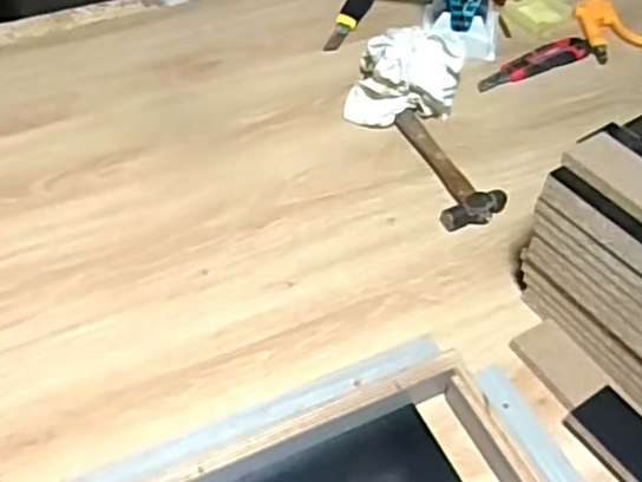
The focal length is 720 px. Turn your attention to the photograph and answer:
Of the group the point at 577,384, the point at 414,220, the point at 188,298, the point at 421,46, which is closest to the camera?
the point at 577,384

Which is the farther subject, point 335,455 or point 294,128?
point 294,128

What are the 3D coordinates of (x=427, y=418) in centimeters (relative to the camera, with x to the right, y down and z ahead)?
(9.3, 15.4, 62.3)

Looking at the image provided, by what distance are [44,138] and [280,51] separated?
33.8 cm

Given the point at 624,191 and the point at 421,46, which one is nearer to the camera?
the point at 624,191

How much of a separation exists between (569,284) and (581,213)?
7.9 centimetres

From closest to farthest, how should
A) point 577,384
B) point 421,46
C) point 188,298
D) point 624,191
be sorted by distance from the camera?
point 624,191, point 577,384, point 188,298, point 421,46

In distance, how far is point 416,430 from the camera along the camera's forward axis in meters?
0.617

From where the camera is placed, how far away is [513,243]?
0.774 metres

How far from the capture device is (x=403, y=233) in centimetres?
78.7

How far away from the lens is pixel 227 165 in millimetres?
841

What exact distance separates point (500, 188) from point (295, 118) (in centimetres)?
27.2

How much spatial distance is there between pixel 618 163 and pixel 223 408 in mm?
395

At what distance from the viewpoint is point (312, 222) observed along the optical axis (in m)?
0.799

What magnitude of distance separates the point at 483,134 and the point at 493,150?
0.032 m

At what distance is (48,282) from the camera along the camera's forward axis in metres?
0.728

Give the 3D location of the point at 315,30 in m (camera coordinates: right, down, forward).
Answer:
(-0.008, -0.304, 1.035)

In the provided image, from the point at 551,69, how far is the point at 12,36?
77.1 centimetres

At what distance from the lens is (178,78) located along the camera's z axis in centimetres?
95.4

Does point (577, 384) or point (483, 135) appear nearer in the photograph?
point (577, 384)

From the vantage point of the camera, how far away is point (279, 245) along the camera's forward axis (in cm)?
77.4

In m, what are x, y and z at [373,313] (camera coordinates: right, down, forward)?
(0.052, 0.072, 0.714)

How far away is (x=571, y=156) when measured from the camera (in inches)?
23.99
